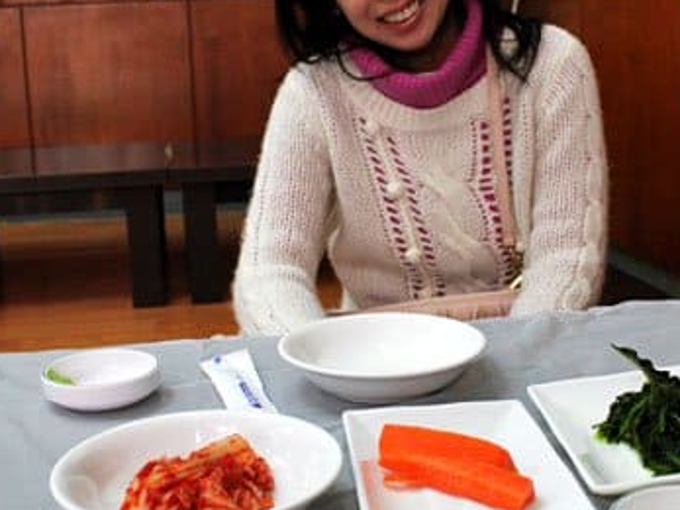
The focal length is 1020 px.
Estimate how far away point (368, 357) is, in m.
0.967
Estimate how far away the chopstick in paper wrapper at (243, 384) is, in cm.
91.4
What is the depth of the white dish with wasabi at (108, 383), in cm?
88.4
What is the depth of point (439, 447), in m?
0.715
